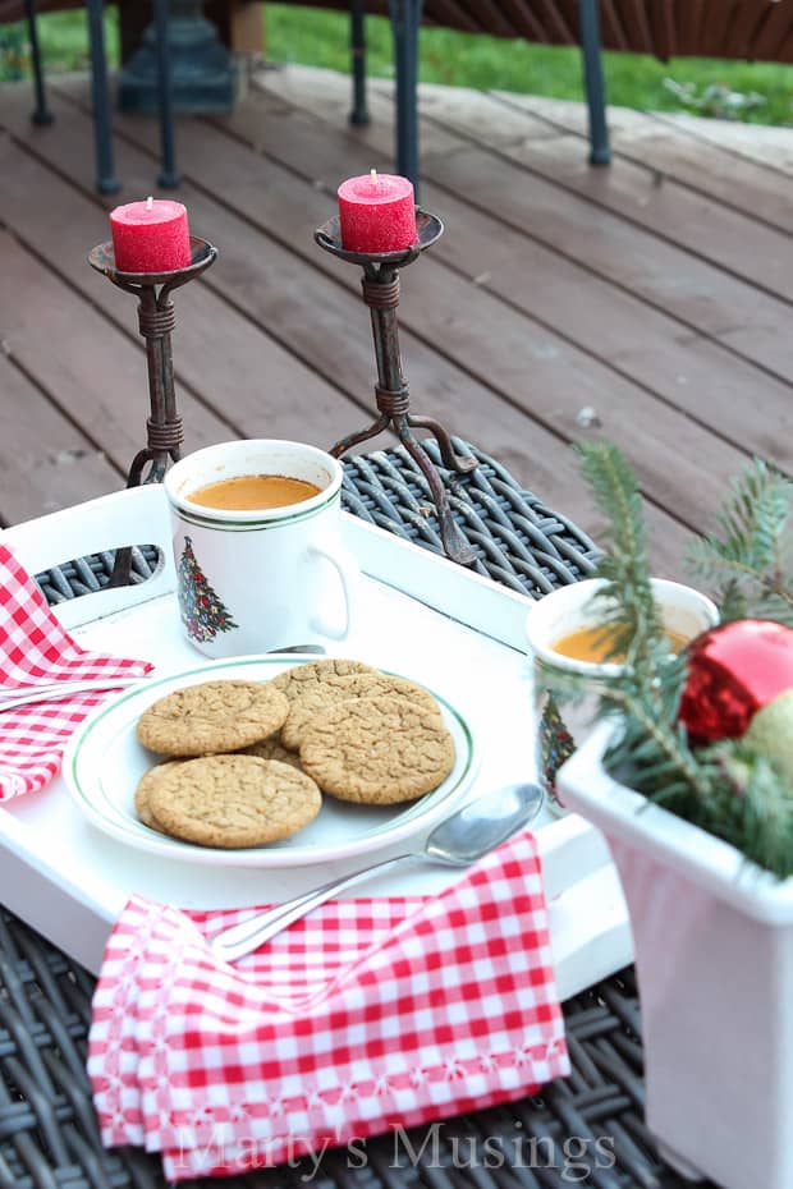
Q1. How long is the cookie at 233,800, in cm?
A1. 7.6 centimeters.

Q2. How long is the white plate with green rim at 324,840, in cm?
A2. 17.3 centimeters.

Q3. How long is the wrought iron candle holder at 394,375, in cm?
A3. 20.0 centimeters.

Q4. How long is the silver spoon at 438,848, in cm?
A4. 15.9 centimeters.

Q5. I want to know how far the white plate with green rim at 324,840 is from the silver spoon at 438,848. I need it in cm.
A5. 5.1 centimeters.

